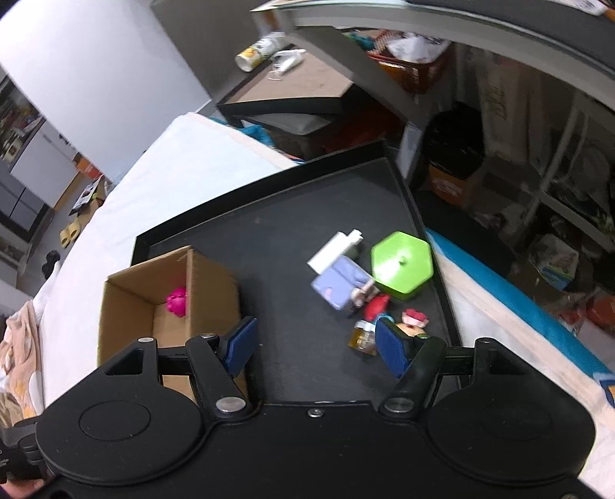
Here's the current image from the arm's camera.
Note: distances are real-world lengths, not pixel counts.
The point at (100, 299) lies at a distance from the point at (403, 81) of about 664 millimetres.
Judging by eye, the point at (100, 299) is 417 millimetres from the camera.
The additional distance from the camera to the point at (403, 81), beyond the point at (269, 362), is 128 millimetres.
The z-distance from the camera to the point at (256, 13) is 213 millimetres.
